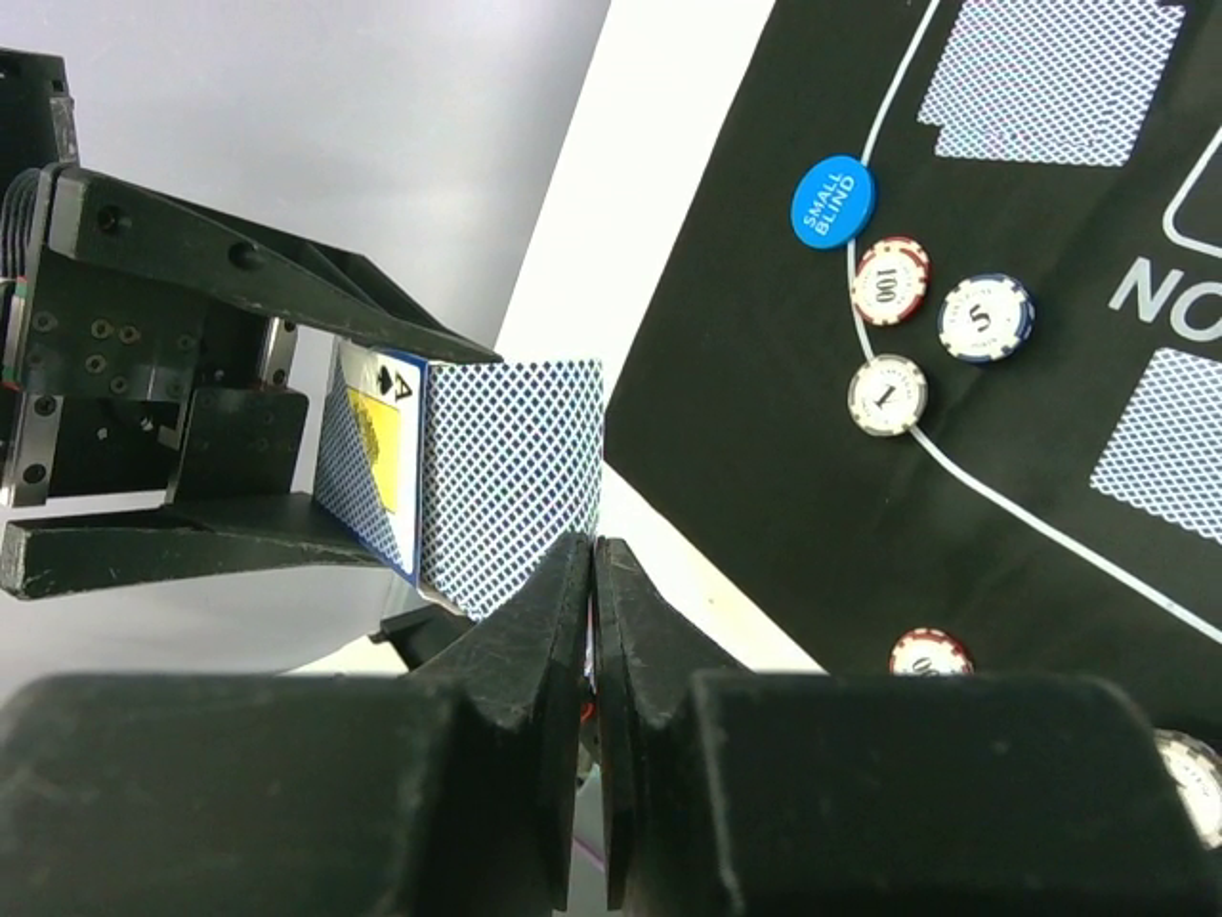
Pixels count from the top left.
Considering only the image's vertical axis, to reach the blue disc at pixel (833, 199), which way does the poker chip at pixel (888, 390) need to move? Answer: Up.
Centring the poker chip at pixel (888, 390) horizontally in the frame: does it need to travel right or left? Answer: Left.
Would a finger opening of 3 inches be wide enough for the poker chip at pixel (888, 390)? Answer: Yep.
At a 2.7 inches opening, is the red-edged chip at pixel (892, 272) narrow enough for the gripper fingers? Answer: Yep.
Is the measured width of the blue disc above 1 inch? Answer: Yep.
